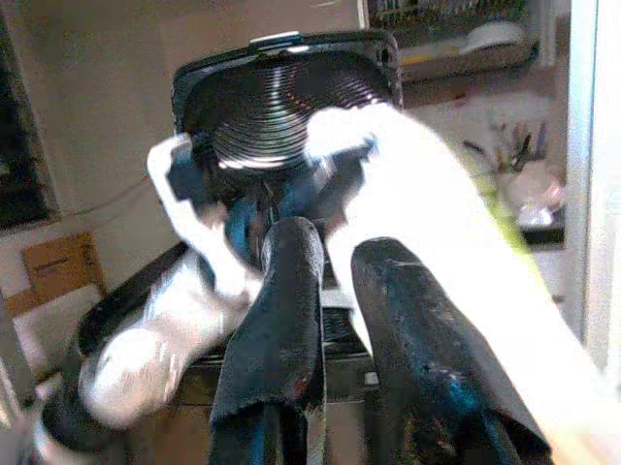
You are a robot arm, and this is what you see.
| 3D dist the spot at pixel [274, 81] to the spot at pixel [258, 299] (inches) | 27.7 |
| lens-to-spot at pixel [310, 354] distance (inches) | 2.3 |
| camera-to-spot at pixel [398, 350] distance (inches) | 2.5 |
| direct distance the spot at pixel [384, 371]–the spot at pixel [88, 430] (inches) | 10.5 |
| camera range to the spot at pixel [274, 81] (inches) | 28.1 |
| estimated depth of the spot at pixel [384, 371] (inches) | 2.6 |
